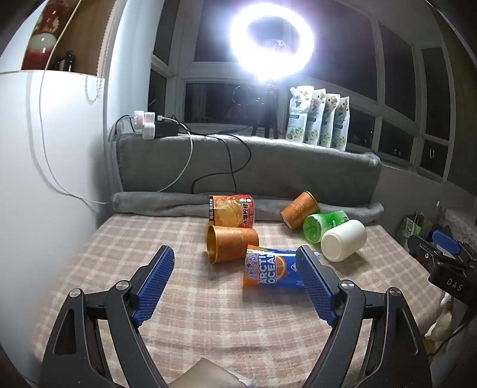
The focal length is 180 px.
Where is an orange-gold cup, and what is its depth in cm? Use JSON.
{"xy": [227, 244], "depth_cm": 30.0}
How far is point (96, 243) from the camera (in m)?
0.32
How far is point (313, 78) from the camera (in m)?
1.00
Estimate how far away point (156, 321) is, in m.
0.20
